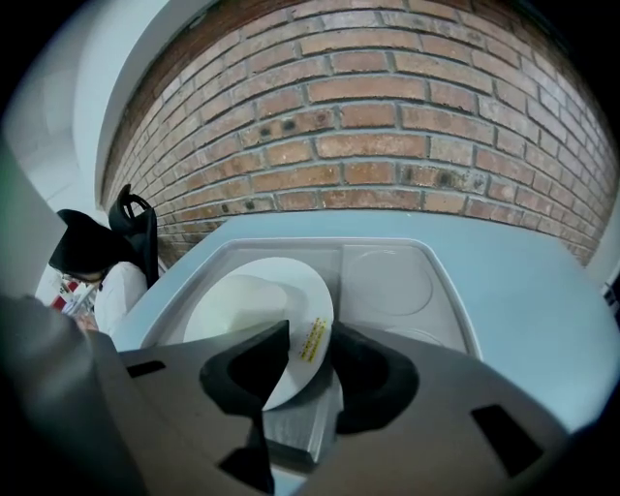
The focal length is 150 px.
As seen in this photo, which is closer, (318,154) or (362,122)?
(362,122)

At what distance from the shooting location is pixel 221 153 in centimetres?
33.4

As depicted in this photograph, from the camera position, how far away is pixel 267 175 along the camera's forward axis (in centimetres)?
34.8

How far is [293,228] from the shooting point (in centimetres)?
31.0

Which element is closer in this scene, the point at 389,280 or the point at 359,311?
the point at 359,311

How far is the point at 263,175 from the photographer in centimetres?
35.1

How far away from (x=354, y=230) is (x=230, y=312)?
0.780 ft

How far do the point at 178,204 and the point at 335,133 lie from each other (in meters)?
0.678

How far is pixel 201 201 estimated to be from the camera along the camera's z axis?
45.5cm

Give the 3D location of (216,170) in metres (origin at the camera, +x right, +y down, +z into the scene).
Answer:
(-0.284, -0.246, 0.368)

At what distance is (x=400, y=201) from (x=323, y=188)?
0.611ft

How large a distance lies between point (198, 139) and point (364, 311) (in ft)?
1.919

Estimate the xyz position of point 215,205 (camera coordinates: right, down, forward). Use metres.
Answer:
(-0.333, -0.159, 0.452)

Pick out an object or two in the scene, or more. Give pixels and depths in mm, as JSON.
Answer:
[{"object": "plate", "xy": [257, 309], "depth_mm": 131}, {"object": "tray", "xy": [388, 282], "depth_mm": 140}]

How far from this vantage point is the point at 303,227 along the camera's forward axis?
307 mm

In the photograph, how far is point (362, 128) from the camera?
0.235 meters

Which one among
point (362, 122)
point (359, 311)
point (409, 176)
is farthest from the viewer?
point (409, 176)

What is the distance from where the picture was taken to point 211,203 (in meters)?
0.451
